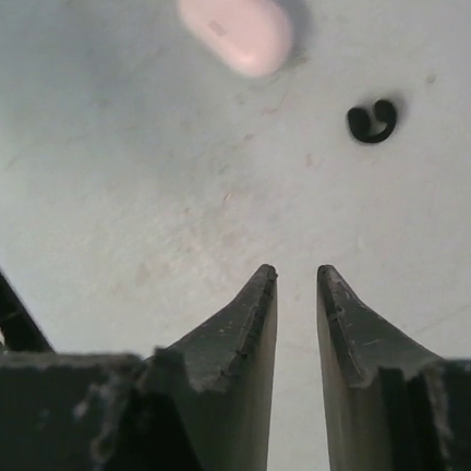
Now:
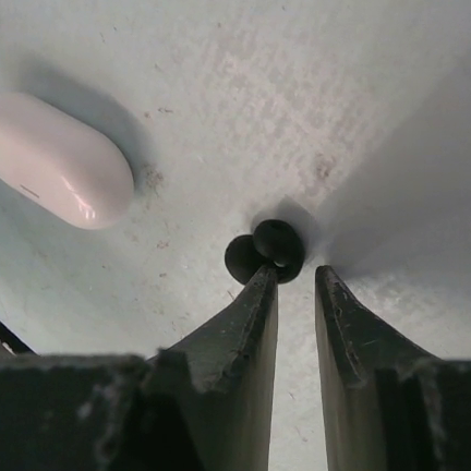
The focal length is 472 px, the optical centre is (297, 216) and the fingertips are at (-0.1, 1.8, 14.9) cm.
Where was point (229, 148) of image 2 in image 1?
[375, 52]
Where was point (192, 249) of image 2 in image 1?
[296, 117]
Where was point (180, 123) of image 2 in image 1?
[347, 28]
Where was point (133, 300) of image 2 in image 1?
[194, 158]
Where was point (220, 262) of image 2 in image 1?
[317, 129]
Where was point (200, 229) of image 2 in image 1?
[314, 102]
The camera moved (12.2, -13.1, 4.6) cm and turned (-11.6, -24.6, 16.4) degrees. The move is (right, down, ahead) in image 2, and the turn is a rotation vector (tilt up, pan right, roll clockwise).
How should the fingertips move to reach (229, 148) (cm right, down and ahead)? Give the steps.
Same point in image 1: (375, 52)
Lens distortion: small
Corrected for the turn = (375, 52) rotated by (11.6, 24.6, -16.4) degrees = (550, -161)
Disparity in x = 550 - 229 = 321 px
Pixels from centre = 550 - 297 = 253 px
Depth = (focal length * move right - pixels from centre * move ahead) / disparity = (472 * 12.2 - 253 * 4.6) / 321 = (5758.4 - 1163.8) / 321 = 4594.6 / 321 = 14.3 cm
Right of the camera = (x - centre x) * depth / focal length = (229 - 297) * 14.3 / 472 = -2.1 cm
Down from the camera = (y - centre y) * depth / focal length = (148 - 216) * 14.3 / 472 = -2.1 cm
From the fingertips = (right, down, depth) - fingertips = (-2.1, -2.1, 14.3) - (-0.1, 1.8, 14.9) = (-2.0, -3.9, -0.6) cm
Would closing now pinch that exact spot? no
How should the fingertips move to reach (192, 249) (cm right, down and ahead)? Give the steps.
Same point in image 1: (296, 117)
Lens distortion: small
Corrected for the turn = (296, 117) rotated by (11.6, 24.6, -16.4) degrees = (467, -29)
Disparity in y = -29 - 249 = -278 px
Pixels from centre = -29 - 216 = -245 px
Depth = (focal length * move down - pixels from centre * move ahead) / disparity = (472 * (-13.1) - (-245) * 4.6) / (-278) = (-6183.2 - (-1127)) / (-278) = -5056.2 / (-278) = 18.2 cm
Right of the camera = (x - centre x) * depth / focal length = (192 - 297) * 18.2 / 472 = -4.0 cm
Down from the camera = (y - centre y) * depth / focal length = (249 - 216) * 18.2 / 472 = 1.3 cm
From the fingertips = (right, down, depth) - fingertips = (-4.0, 1.3, 18.2) - (-0.1, 1.8, 14.9) = (-3.9, -0.5, 3.3) cm
Would closing now pinch that exact spot? no
